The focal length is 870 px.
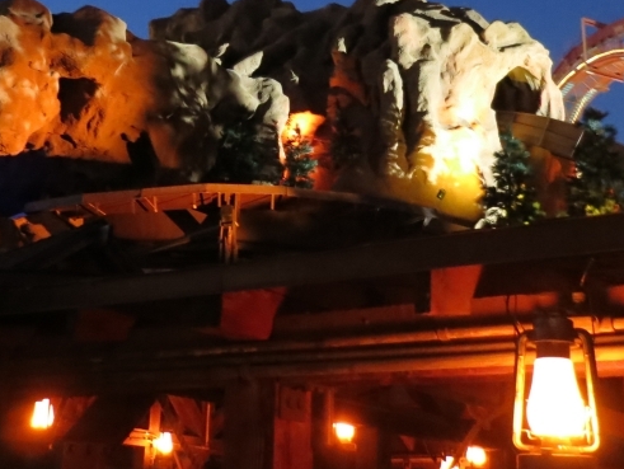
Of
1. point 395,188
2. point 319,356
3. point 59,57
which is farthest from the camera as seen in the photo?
point 395,188

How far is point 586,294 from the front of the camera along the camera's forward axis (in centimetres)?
409

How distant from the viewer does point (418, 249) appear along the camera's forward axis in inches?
153

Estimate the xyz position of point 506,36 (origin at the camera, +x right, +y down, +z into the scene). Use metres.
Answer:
(7.47, -7.64, 33.20)

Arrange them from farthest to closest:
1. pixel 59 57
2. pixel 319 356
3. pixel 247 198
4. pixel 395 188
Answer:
pixel 395 188 → pixel 59 57 → pixel 247 198 → pixel 319 356

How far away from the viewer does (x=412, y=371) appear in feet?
15.7

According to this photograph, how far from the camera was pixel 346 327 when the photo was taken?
4794 millimetres

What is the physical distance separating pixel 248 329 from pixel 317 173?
26.1 meters

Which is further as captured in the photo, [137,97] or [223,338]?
[137,97]

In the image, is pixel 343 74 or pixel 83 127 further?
pixel 343 74

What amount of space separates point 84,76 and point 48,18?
6.49ft

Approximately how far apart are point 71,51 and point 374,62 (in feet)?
35.8

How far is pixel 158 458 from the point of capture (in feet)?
54.8

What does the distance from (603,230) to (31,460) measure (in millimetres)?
3951

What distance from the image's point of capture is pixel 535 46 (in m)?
33.6

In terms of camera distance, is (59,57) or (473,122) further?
(473,122)

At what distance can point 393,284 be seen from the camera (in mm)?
4741

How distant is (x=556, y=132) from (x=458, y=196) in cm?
417

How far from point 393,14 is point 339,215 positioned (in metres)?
11.4

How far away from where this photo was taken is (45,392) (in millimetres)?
5858

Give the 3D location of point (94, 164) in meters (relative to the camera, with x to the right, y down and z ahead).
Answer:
(-6.84, -2.20, 26.94)

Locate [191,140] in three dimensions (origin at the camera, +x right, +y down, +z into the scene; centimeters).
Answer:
(-383, -299, 2719)

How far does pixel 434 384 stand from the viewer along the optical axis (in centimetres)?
692
